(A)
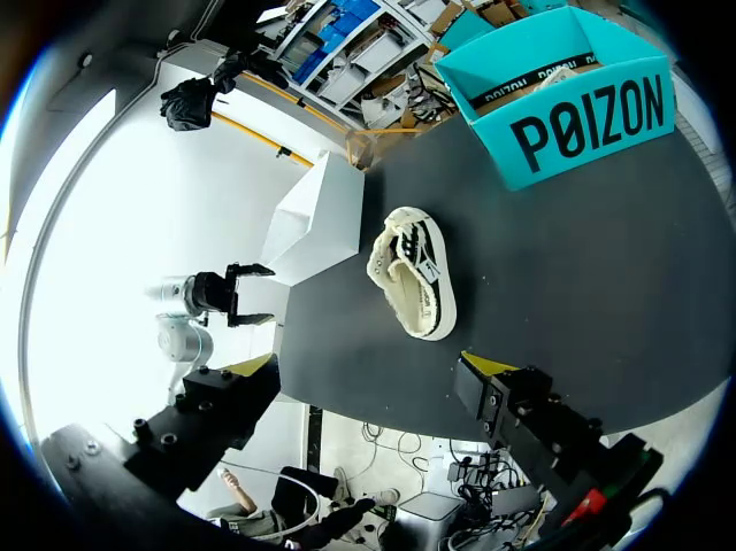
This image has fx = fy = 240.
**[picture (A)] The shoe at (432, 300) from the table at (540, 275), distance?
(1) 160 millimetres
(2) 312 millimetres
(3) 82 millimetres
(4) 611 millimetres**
1

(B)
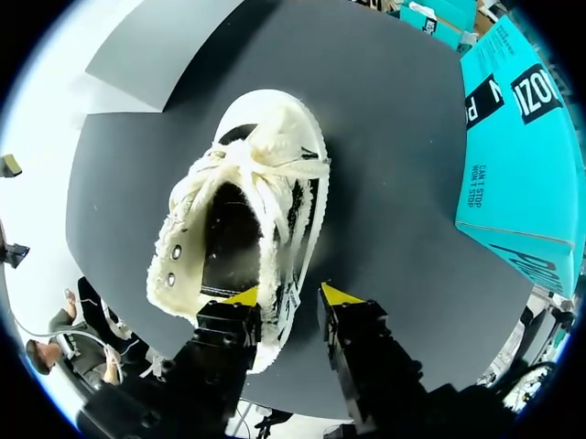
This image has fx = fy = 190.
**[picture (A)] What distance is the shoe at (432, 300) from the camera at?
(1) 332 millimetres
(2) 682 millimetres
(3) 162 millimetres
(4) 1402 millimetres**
1

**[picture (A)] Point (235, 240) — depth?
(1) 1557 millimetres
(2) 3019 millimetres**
1

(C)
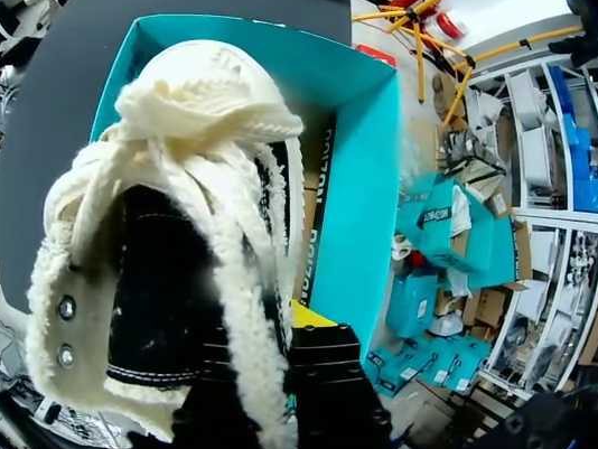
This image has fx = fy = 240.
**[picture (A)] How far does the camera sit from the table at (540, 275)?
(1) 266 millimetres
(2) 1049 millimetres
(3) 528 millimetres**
1

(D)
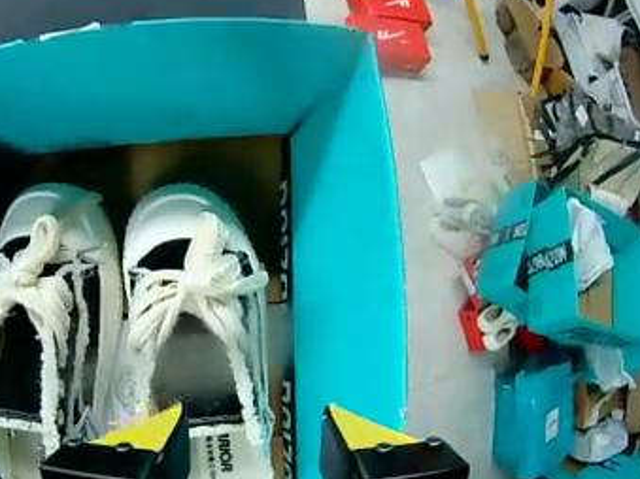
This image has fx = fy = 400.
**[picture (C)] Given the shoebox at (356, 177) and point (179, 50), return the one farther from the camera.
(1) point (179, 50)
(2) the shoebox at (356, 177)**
2

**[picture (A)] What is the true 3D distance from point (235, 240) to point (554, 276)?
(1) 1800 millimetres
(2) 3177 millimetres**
1

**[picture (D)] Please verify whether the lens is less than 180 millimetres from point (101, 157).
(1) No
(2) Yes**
1

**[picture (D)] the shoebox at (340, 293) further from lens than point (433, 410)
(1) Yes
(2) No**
2

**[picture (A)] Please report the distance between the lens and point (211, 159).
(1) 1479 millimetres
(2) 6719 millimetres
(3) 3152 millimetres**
1

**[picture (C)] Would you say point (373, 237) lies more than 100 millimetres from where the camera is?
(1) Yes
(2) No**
1

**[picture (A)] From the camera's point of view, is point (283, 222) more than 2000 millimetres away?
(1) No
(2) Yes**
1

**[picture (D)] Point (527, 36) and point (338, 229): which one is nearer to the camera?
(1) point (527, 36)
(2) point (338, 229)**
2

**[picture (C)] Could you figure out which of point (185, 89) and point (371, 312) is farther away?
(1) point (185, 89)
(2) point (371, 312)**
2

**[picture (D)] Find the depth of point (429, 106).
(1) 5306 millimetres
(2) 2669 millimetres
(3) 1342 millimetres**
3

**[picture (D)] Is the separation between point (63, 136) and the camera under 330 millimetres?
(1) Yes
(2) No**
1

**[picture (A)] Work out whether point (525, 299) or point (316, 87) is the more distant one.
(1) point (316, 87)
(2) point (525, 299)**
1

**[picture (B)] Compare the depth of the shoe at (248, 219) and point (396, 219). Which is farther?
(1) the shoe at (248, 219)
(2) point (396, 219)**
2

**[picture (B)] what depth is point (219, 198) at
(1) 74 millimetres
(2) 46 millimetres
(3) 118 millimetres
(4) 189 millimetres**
3

